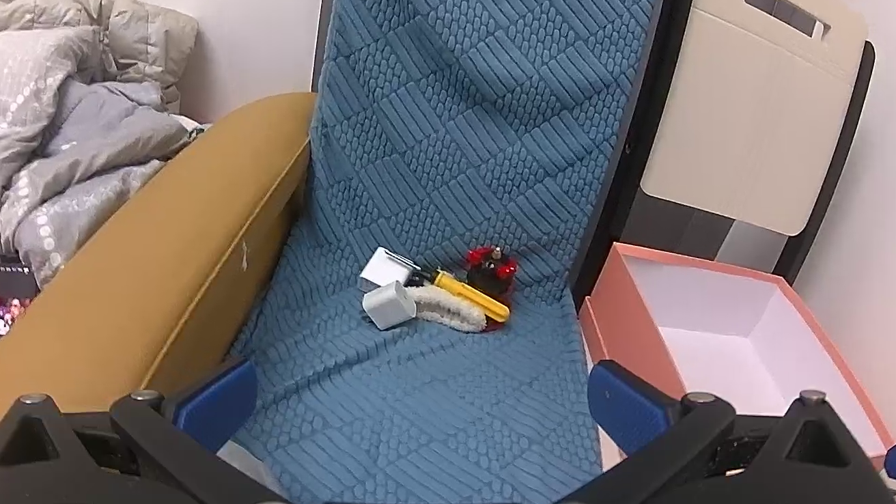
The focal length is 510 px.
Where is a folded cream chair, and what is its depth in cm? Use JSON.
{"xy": [752, 90], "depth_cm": 50.1}
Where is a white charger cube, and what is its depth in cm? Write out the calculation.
Pixel: (386, 305)
Edge pixels: (368, 316), (409, 295)
Size in the image = sqrt((409 - 368)^2 + (316 - 295)^2) = 46 px
Real size ≈ 5.0 cm
Distance = focal length * real size / size in the image = 510 * 5.0 / 46 = 55.4 cm
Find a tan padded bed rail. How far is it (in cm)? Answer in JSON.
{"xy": [104, 309], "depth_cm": 30.7}
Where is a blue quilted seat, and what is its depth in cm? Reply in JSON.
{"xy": [425, 404], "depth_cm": 48.3}
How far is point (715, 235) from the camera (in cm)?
104.6
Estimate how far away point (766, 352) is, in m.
0.616
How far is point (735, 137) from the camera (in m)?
0.531
